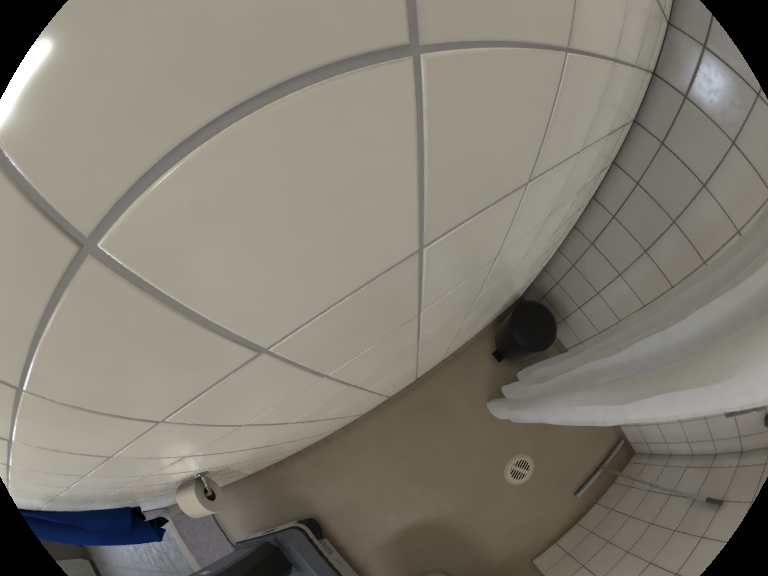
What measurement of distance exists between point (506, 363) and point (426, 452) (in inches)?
22.63

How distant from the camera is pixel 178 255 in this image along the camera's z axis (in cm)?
8.3

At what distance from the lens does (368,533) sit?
0.834m

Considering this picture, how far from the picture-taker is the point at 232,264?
10.7 cm

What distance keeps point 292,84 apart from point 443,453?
127.9 cm

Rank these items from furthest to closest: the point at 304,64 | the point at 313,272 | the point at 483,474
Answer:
the point at 483,474 → the point at 313,272 → the point at 304,64

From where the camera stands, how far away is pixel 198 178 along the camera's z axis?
6.8 cm

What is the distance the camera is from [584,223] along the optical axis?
0.671 metres

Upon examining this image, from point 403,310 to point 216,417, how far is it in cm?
25.2

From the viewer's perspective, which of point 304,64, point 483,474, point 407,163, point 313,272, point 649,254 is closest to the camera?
point 304,64

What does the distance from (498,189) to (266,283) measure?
20.0 cm

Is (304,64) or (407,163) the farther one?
(407,163)

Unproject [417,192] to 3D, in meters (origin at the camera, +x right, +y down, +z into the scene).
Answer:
(0.020, -0.058, 0.147)

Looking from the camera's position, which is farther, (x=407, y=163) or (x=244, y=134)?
(x=407, y=163)

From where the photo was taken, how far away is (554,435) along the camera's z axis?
3.057ft

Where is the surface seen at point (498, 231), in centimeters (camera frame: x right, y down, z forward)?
(13.7, -6.8, 28.3)

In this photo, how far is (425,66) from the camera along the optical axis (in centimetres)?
8.1

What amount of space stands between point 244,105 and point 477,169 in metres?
0.153

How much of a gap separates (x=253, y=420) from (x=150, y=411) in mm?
182

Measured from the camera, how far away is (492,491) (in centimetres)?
86.6

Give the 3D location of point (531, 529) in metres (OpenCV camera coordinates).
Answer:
(0.732, 1.198, 0.718)

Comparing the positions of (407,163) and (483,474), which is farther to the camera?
(483,474)

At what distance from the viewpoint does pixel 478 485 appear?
2.930ft
